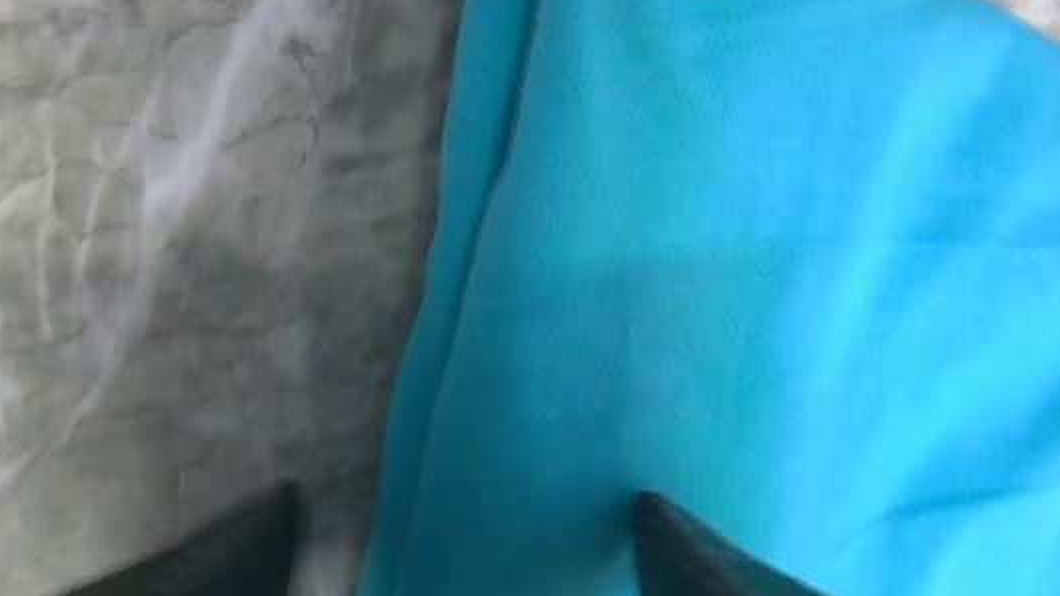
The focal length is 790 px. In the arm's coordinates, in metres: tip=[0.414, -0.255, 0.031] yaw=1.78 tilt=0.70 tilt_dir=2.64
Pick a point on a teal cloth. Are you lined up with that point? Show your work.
Teal cloth: pixel (785, 263)
Where the gripper would land if lowered straight down: (464, 506)
Offset right in the image ≈ 0.064 m
Offset up in the image ≈ 0.044 m
Image right, in the arm's axes = (cos(yaw), sin(yaw)) = (cos(1.78), sin(1.78)) = (-0.208, 0.978)
Image up, in the arm's axes = (-sin(yaw), cos(yaw)) = (-0.978, -0.208)
Move = offset right × image right + offset up × image up = 0.064 × (-0.208, 0.978) + 0.044 × (-0.978, -0.208) = (-0.056, 0.053) m
Target = tip + move = (0.414, -0.255) + (-0.056, 0.053) = (0.358, -0.202) m
Length of the move = √((-0.056)² + 0.053²) = 0.077 m
Lined up (within 0.02 m)? 0.077 ≥ 0.02, so no
